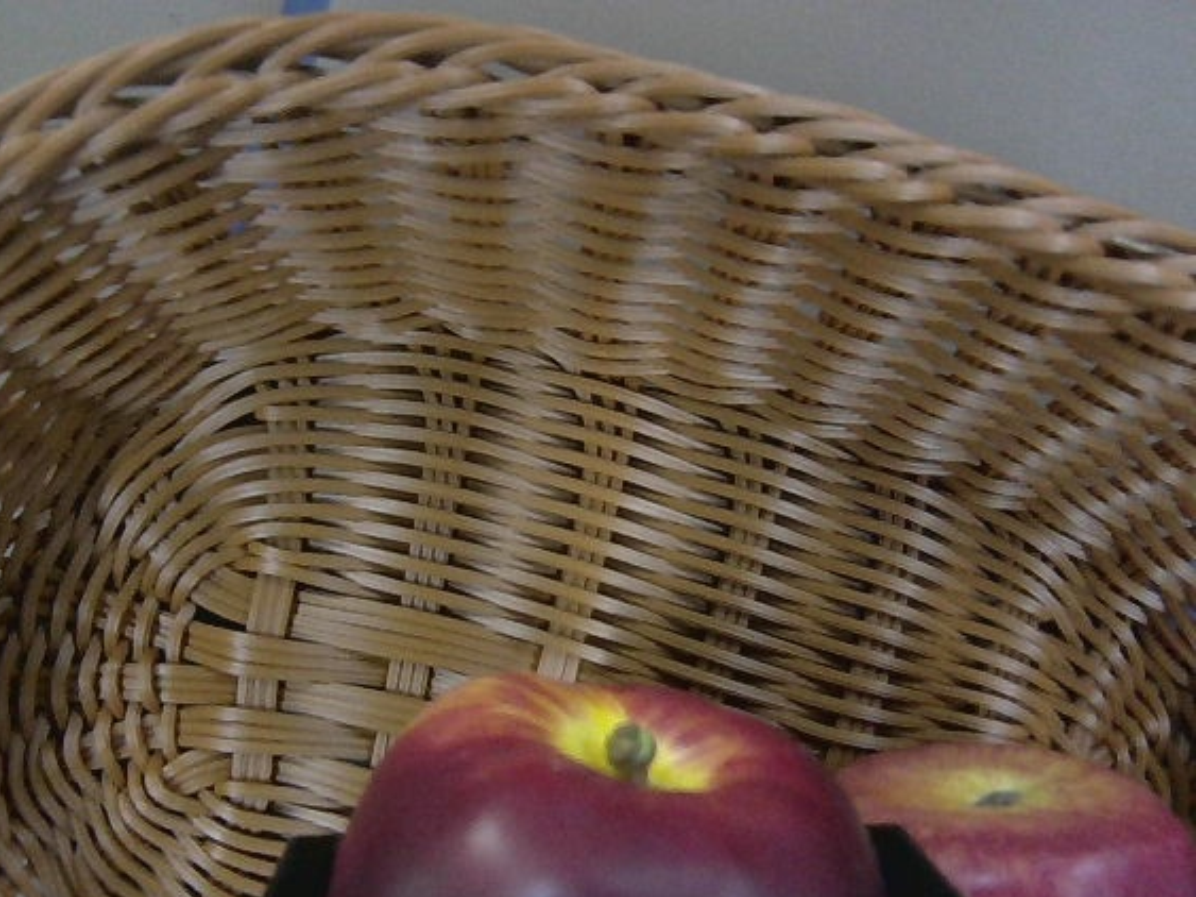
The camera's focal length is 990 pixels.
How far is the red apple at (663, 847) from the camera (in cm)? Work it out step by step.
Physical size: about 7.2 cm
Edges: (340, 847), (872, 847)
Size in the image = 872 - 340 = 532 px
Distance = focal length * physical size / size in the image = 990 * 7.2 / 532 = 13.4 cm
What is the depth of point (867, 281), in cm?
18.3
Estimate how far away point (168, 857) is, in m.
0.215
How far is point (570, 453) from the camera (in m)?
0.219
